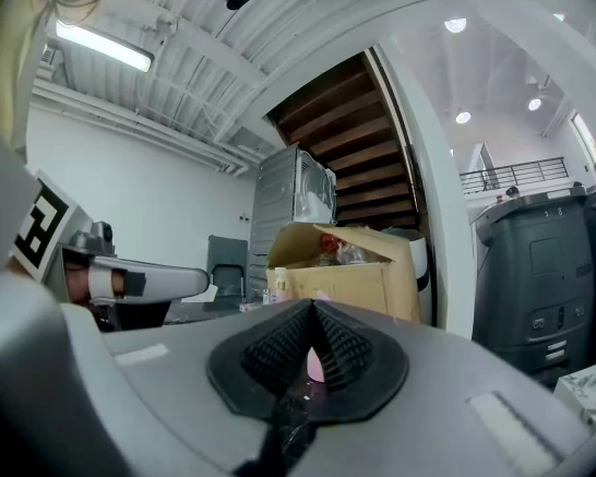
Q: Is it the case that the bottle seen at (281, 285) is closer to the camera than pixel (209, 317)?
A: yes
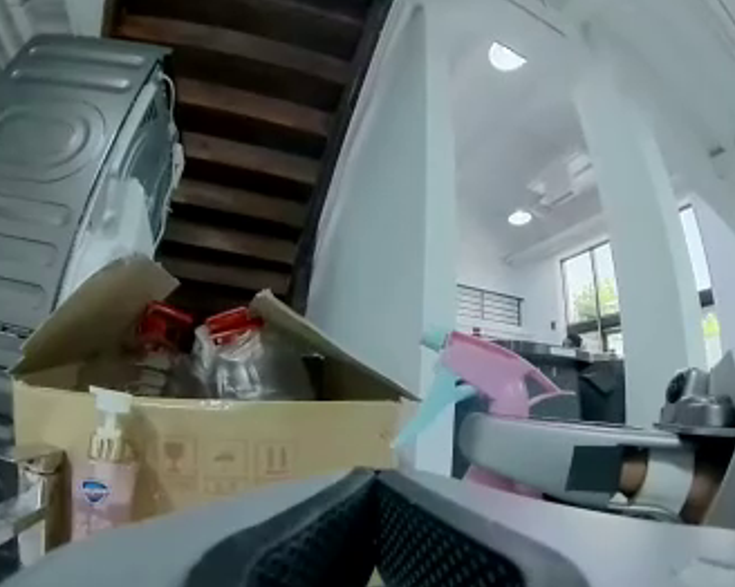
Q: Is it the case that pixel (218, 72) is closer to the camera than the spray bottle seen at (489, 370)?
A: no
